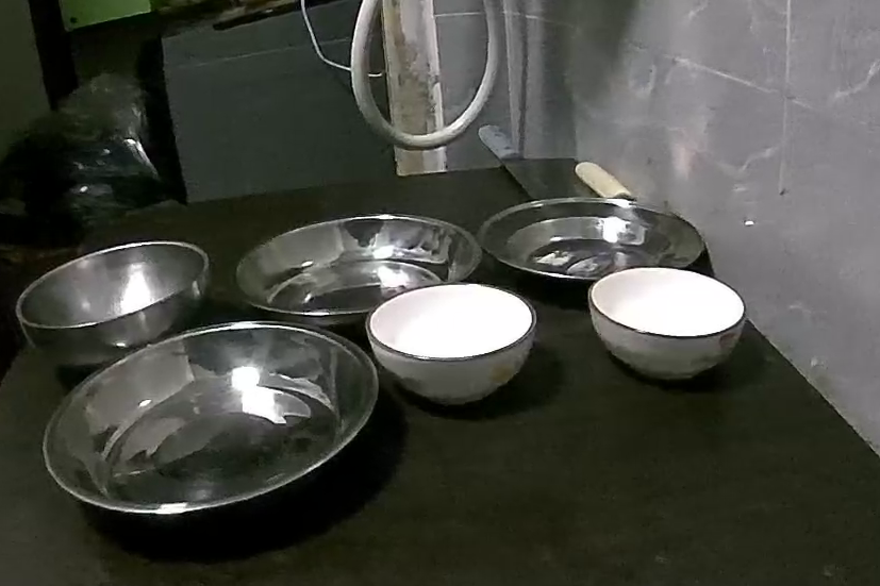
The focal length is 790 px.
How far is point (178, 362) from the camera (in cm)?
42.7
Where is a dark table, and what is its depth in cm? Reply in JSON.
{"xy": [593, 573], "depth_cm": 29.5}
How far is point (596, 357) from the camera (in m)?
0.434
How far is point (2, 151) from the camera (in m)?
1.858
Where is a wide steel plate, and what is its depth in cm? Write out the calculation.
Pixel: (210, 414)
Edges: (44, 462), (378, 379)
Span in pixels = √((378 - 44)² + (462 - 379)²) = 344 px
Real span ≈ 16.4 cm
Distance from the camera = focal length × real span / span in pixels = 790 × 16.4 / 344 = 37.7 cm
